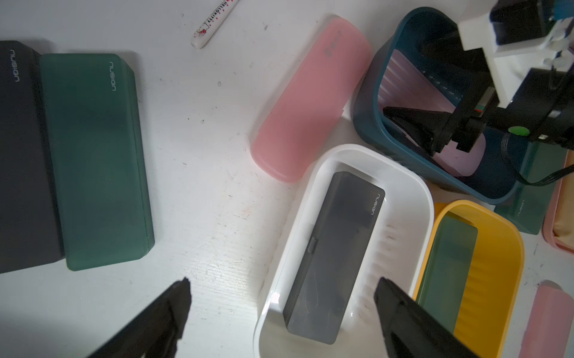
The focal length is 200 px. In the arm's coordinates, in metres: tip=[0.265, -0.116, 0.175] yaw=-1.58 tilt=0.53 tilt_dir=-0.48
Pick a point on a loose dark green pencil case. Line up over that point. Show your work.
Loose dark green pencil case: at (96, 161)
Where the gripper would land: (250, 217)
Gap right in the image ≈ -0.151 m
Gap up in the image ≈ 0.065 m
Image right, in the arm's axes = (cos(yaw), sin(yaw)) = (cos(-1.58), sin(-1.58)) = (-0.009, -1.000)
Image up, in the arm's axes = (-sin(yaw), cos(yaw)) = (1.000, -0.009)
Move = gap right · image right + gap up · image up = -0.151 · (-0.009, -1.000) + 0.065 · (1.000, -0.009) = (0.066, 0.150) m
New position = tip + move = (0.265, -0.116) + (0.066, 0.150) = (0.331, 0.034) m
Distance to move = √(0.066² + 0.150²) = 0.164 m
Already lined up (within 0.02 m)? 0.164 ≥ 0.02, so no
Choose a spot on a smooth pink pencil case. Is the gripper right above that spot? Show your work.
Smooth pink pencil case: at (311, 98)
Where the gripper would land: (250, 217)
Gap right in the image ≈ 0.076 m
Gap up in the image ≈ 0.141 m
Image right, in the arm's axes = (cos(yaw), sin(yaw)) = (cos(-1.58), sin(-1.58)) = (-0.009, -1.000)
Image up, in the arm's axes = (-sin(yaw), cos(yaw)) = (1.000, -0.009)
Move = gap right · image right + gap up · image up = 0.076 · (-0.009, -1.000) + 0.141 · (1.000, -0.009) = (0.140, -0.077) m
New position = tip + move = (0.265, -0.116) + (0.140, -0.077) = (0.405, -0.193) m
Distance to move = √(0.140² + (-0.077)²) = 0.160 m
Lined up (within 0.02 m)? 0.160 ≥ 0.02, so no
